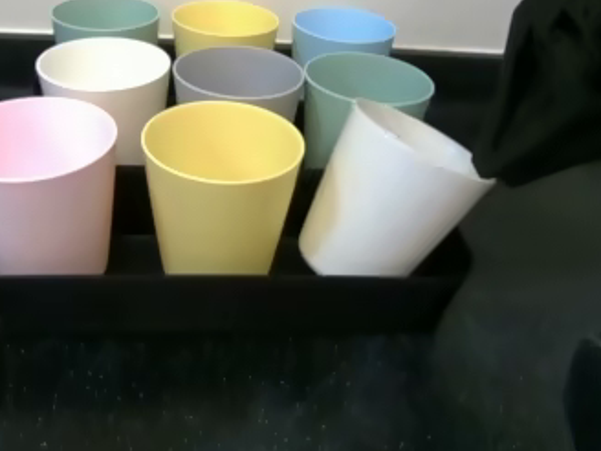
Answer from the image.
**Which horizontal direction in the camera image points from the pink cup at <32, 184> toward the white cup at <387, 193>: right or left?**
right

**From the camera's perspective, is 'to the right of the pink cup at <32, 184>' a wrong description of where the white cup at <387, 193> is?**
no

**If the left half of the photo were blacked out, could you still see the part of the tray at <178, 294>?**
no

